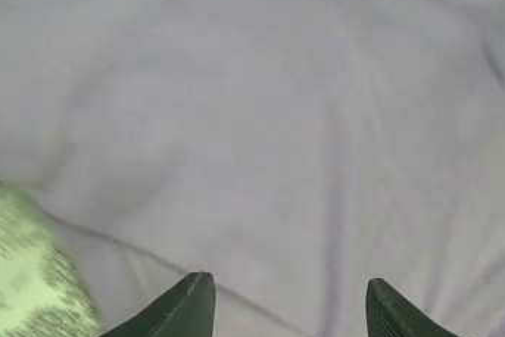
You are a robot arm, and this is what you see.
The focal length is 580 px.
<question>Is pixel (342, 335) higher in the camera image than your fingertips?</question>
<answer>No</answer>
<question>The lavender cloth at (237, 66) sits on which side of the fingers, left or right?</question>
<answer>Left</answer>
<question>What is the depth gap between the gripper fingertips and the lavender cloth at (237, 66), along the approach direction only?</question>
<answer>0.115 metres</answer>
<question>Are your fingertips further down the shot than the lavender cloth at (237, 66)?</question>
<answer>Yes</answer>
